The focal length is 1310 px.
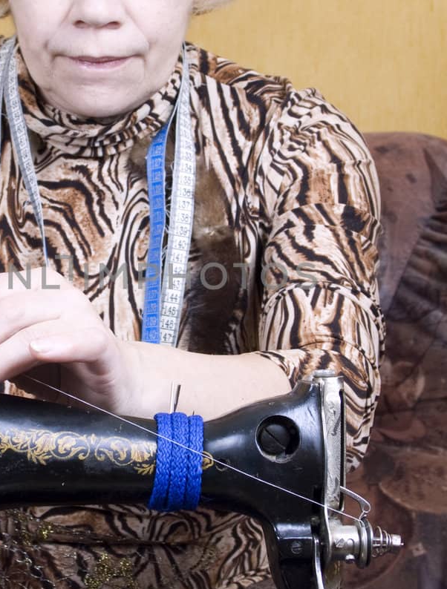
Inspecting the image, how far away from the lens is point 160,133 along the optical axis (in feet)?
4.86

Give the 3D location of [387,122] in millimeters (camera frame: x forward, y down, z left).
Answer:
(2501, -327, -311)

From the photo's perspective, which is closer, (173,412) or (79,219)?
(173,412)

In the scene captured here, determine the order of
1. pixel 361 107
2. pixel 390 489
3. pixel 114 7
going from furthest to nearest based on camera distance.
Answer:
1. pixel 361 107
2. pixel 390 489
3. pixel 114 7

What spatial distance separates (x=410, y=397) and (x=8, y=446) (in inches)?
45.7

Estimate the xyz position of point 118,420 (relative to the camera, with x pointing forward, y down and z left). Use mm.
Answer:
(938, 91, 75)

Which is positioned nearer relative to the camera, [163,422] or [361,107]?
[163,422]

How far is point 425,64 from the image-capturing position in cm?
246

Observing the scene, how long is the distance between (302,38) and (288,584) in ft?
5.75

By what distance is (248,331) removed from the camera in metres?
1.48

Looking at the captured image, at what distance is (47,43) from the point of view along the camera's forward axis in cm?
136

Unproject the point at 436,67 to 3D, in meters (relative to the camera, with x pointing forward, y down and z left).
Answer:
(2.45, -0.42, -0.39)

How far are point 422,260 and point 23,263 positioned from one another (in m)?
0.82

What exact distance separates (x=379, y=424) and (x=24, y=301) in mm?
1141

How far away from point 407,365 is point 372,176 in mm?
566

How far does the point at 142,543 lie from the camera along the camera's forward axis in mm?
1374

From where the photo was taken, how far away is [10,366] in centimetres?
92

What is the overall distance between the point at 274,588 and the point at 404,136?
3.13 feet

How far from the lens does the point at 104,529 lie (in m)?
1.35

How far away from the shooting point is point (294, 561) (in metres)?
0.96

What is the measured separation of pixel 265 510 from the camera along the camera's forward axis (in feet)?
3.11

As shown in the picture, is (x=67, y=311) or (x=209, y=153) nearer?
(x=67, y=311)

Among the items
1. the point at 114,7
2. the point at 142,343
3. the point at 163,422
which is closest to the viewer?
the point at 163,422
